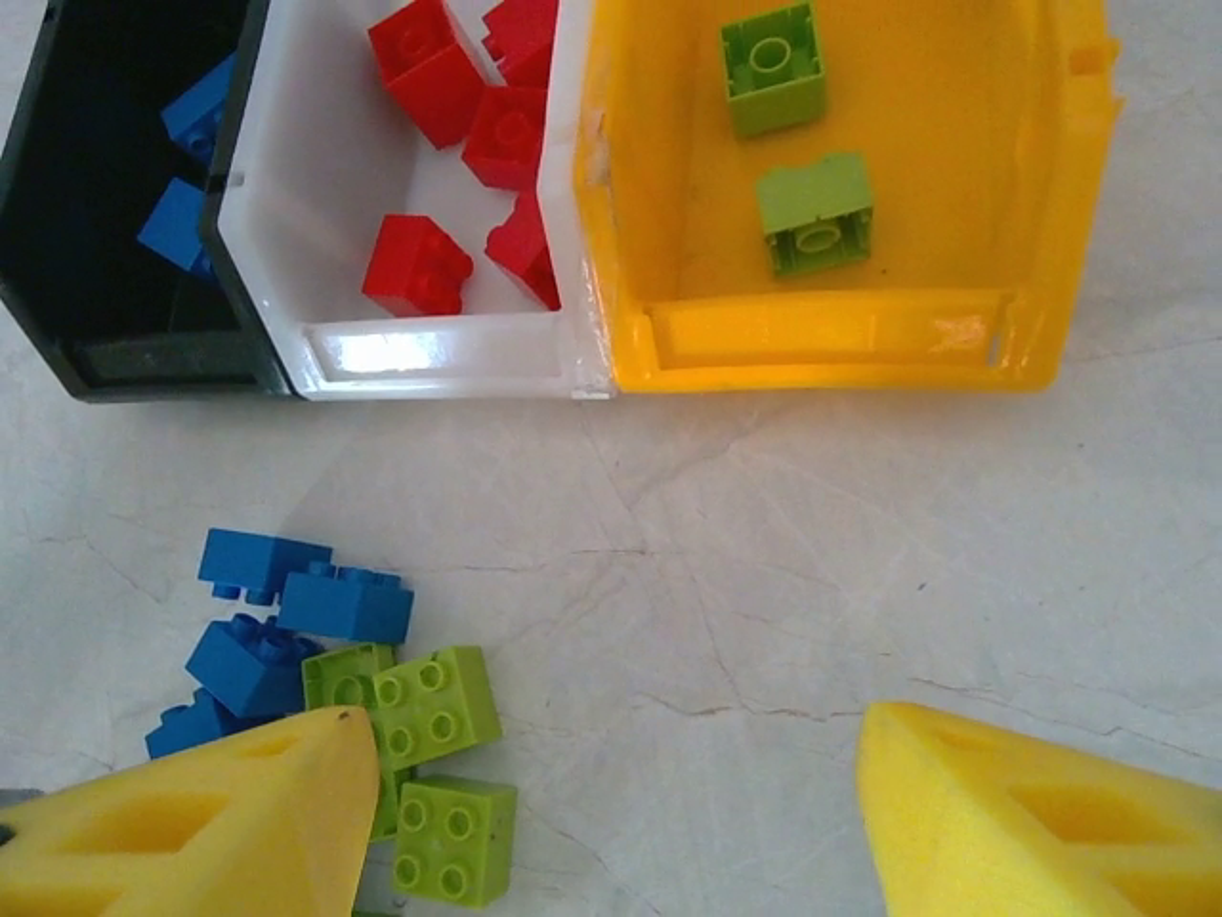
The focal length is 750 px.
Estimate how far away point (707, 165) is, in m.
0.267
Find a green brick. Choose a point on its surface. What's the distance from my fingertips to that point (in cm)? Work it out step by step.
Where the fingertips would meet: pixel (614, 744), depth ~ 9.3 cm
Green brick: pixel (816, 209), depth ~ 21.7 cm
Forward = object depth - fingertip depth = 21.7 - 9.3 = 12.4 cm
Right of the fingertips ~ 6.1 cm
Down from the fingertips ~ -10.8 cm
Straight-line distance = sqrt(forward**2 + right**2 + down**2) = sqrt(12.4**2 + 6.1**2 + (-10.8)**2) = 17.5 cm
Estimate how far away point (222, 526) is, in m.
0.309
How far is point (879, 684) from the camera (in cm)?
21.4
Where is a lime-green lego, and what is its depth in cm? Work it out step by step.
Location: (455, 822)
Edge pixels: (398, 836), (510, 847)
Size in pixels = sqrt((510 - 398)**2 + (847 - 836)**2) = 113 px
Real size ~ 3.5 cm
Depth = focal length * real size / size in pixels = 750 * 3.5 / 113 = 23.2 cm
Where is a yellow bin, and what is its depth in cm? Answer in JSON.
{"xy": [978, 106], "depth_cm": 24.1}
